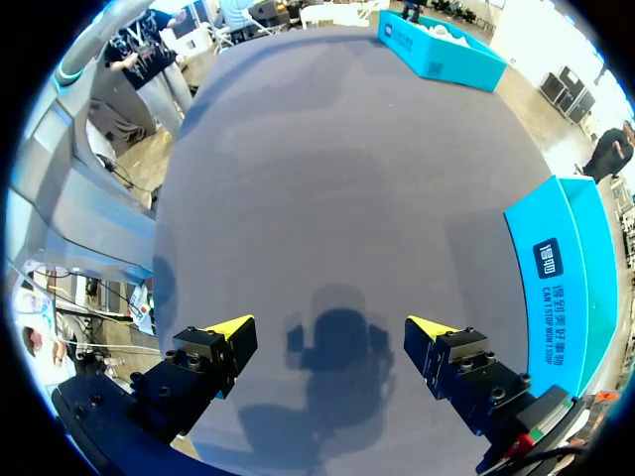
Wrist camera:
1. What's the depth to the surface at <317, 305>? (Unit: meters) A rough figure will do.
0.26 m
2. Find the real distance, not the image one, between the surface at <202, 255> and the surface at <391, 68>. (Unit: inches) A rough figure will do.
24 in
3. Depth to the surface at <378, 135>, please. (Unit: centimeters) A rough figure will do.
33 cm
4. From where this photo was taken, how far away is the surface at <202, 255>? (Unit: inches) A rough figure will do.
11 in
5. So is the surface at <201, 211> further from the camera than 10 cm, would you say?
Yep
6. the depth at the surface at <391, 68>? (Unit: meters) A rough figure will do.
0.40 m
